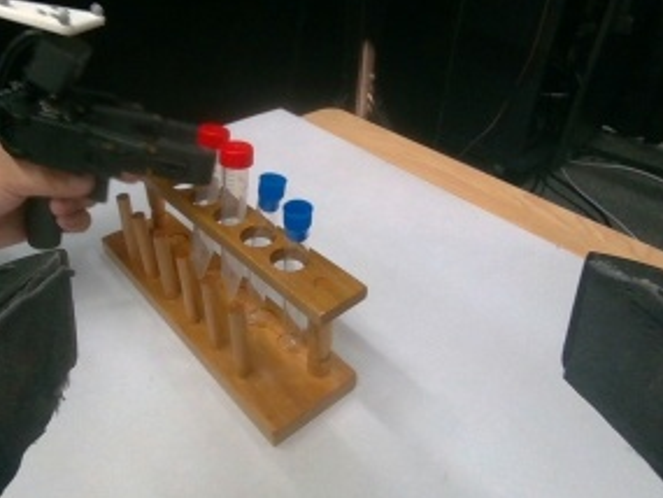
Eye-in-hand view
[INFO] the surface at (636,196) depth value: 178.2 centimeters
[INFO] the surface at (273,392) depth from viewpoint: 30.3 centimeters
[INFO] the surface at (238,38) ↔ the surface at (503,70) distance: 74.3 centimeters
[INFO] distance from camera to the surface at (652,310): 7.6 centimeters
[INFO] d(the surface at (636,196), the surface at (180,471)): 187.2 centimeters
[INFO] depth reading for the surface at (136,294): 38.3 centimeters
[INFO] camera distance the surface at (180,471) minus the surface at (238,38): -108.3 centimeters
